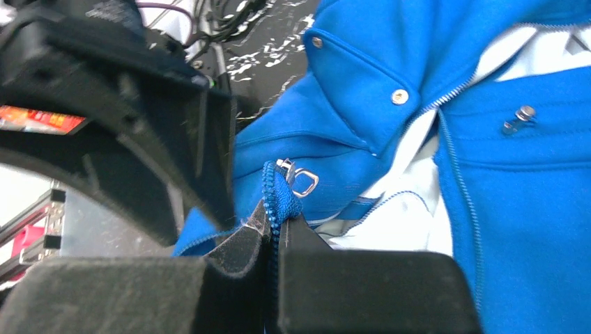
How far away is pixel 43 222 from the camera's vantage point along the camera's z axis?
68.4cm

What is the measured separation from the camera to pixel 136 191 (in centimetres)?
19.3

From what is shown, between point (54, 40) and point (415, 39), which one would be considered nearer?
point (54, 40)

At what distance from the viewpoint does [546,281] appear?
0.190m

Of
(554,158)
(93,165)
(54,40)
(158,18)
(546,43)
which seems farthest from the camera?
(158,18)

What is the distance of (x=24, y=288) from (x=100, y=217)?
2.160 ft

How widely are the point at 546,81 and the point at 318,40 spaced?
0.648ft

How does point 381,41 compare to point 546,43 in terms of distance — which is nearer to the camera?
point 546,43

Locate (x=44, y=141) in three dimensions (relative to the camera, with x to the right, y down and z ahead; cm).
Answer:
(-13.7, -1.6, 16.2)

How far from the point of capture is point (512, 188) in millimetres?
213

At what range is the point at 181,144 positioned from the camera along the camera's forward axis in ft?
0.518

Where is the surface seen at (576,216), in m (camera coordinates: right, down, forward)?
(0.176, 0.029, 0.188)

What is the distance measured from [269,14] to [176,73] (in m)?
0.388

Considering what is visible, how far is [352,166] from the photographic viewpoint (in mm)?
253

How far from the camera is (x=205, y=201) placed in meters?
0.161

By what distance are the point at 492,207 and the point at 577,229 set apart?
0.046m

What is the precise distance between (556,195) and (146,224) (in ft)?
0.880

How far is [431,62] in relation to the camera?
10.10 inches

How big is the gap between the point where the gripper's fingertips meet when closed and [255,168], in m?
0.088

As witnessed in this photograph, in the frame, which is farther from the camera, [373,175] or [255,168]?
[373,175]

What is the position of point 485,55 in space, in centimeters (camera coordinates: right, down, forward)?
(14.8, -9.0, 23.4)

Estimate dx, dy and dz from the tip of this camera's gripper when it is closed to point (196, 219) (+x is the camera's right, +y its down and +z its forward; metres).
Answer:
(-0.058, 0.015, 0.048)

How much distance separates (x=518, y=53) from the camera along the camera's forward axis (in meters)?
0.258

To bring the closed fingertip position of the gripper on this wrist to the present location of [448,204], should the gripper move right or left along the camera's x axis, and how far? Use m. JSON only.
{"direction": "right", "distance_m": 0.116}

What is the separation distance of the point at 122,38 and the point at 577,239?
28.1 centimetres

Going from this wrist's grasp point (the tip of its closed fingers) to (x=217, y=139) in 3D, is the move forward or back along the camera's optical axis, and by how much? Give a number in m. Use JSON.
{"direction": "forward", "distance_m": 0.033}

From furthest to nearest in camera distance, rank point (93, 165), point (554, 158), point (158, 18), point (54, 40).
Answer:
1. point (158, 18)
2. point (554, 158)
3. point (93, 165)
4. point (54, 40)
